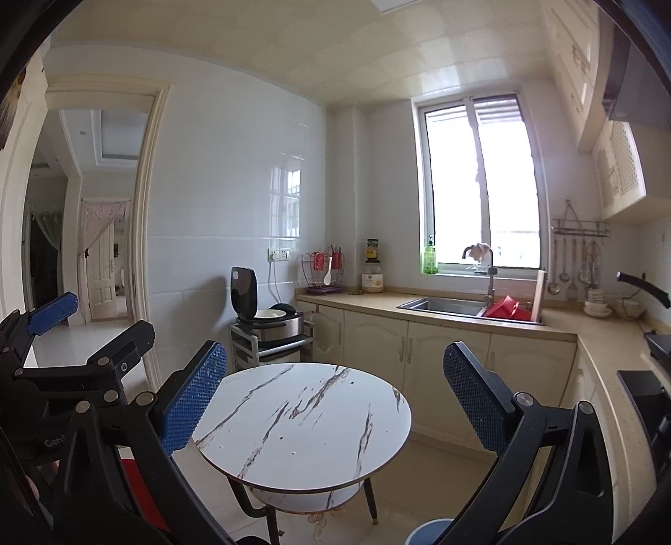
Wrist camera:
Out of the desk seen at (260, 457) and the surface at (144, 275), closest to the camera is the desk seen at (260, 457).
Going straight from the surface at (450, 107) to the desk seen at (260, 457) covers two hundred forty-one centimetres.
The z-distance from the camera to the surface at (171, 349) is one hundred eighteen centimetres.
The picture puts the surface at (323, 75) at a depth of one hundred fifty-six centimetres.
